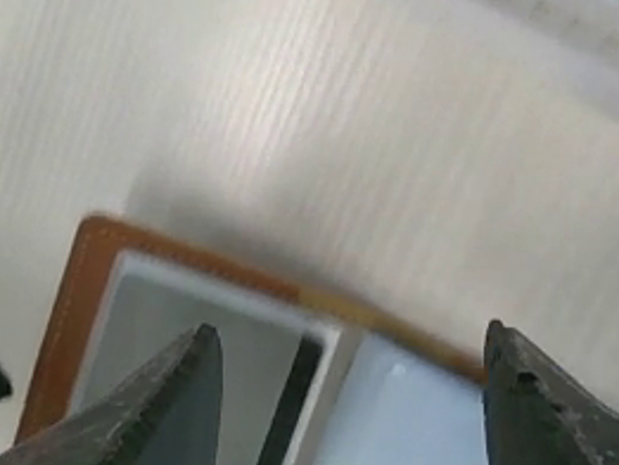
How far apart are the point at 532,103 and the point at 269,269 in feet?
0.274

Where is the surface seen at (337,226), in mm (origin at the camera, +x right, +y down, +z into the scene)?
(8, -2, 243)

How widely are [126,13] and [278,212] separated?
7.6 centimetres

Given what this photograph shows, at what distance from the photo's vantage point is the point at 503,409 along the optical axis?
125 mm

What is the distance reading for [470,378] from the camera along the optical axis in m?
0.223

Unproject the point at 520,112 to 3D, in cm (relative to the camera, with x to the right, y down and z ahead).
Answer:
(5.0, -2.9, 21.8)

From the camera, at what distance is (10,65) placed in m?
0.293

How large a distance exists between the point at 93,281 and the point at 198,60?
0.070 meters

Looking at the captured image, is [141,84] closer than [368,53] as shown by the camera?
No

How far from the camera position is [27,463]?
0.092 m

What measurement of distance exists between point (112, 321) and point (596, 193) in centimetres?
12.1

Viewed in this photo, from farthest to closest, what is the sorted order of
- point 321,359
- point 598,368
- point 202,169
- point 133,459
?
point 202,169 > point 321,359 > point 598,368 > point 133,459

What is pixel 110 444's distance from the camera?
0.096 metres

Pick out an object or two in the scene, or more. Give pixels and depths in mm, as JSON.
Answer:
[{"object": "white basket", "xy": [565, 1], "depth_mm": 212}]

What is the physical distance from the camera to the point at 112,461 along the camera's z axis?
0.092 meters

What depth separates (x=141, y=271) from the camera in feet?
0.757

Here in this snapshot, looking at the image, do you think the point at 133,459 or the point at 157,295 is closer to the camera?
the point at 133,459

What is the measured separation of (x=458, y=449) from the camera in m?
0.221
